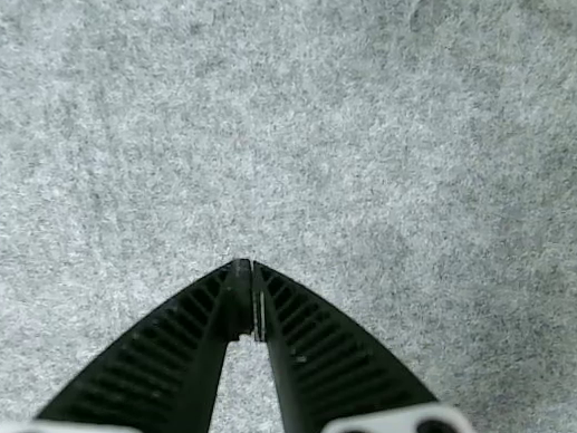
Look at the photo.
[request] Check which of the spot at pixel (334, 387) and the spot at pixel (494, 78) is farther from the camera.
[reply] The spot at pixel (494, 78).
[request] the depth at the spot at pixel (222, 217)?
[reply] 21.5 cm.
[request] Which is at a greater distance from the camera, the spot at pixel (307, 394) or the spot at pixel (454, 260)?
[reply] The spot at pixel (454, 260).
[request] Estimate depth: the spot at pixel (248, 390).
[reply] 25.5 cm.
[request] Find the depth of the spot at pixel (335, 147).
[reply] 20.3 cm.
